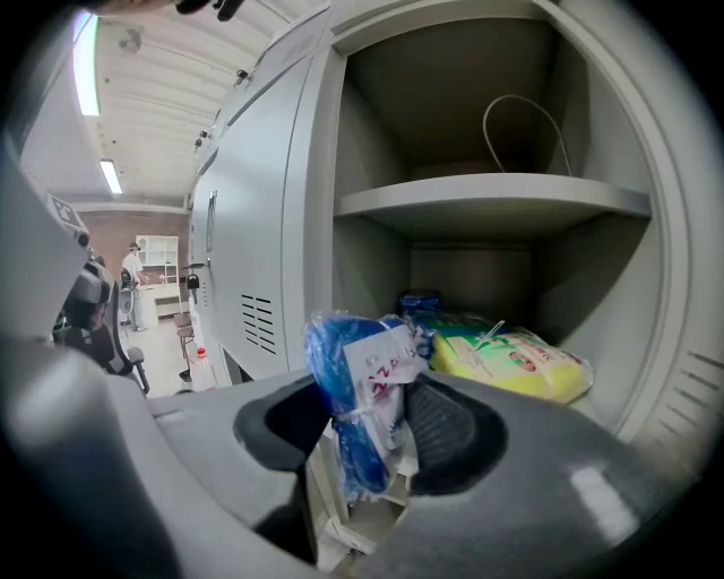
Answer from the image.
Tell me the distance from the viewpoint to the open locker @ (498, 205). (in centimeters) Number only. 11.7
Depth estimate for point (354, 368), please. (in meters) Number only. 0.074
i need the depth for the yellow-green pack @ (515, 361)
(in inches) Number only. 5.0
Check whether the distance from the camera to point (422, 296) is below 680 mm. yes
